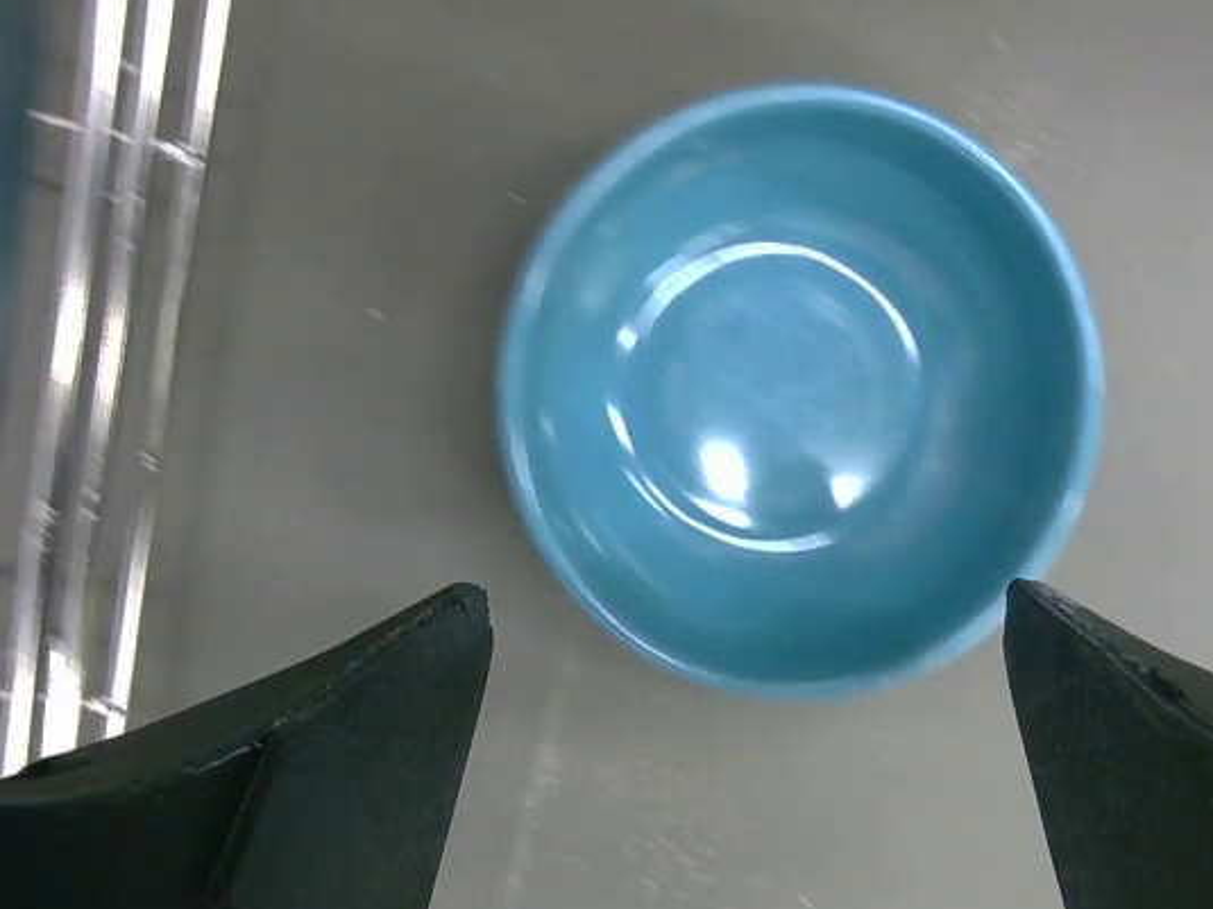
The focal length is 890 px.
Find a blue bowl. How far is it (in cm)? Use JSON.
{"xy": [803, 375], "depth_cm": 20.2}
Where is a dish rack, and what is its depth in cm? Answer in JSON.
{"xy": [123, 23], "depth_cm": 17.9}
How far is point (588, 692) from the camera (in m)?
0.214
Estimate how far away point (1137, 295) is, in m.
0.218
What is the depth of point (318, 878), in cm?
9.2
